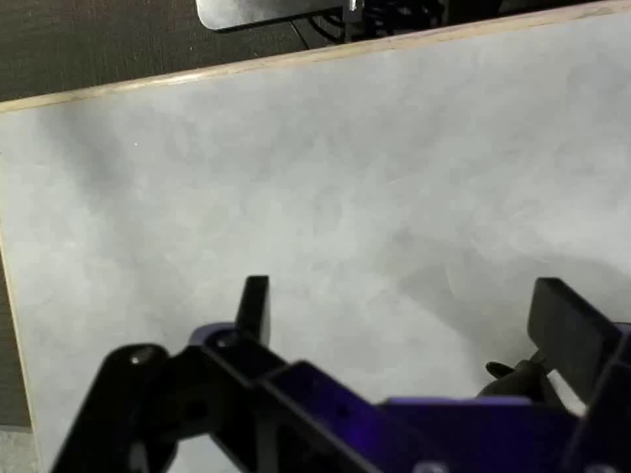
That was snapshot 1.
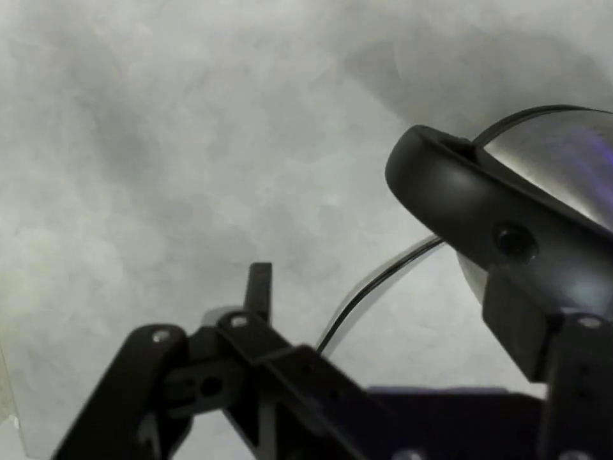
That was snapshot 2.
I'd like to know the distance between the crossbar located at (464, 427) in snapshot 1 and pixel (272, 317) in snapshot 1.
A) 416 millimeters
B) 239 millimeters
A)
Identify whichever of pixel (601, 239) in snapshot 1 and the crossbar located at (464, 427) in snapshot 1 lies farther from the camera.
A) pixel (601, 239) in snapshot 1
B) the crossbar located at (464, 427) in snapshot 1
A)
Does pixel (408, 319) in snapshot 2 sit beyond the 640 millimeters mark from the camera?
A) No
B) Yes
A)
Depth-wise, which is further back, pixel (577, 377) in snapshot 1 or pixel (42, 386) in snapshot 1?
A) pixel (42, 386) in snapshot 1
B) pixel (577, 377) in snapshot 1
A)
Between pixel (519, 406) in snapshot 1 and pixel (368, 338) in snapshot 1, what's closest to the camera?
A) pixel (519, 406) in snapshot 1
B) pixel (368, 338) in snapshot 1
A)
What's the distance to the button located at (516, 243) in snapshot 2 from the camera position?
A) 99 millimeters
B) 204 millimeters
B)
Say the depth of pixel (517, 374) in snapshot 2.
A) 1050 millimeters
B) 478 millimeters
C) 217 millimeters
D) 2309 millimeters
B)
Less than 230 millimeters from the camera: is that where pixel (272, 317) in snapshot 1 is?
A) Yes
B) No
B)
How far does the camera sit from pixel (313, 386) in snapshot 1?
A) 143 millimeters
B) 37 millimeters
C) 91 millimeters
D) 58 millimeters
C)
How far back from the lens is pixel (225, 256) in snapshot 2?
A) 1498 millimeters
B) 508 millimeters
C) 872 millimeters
B)
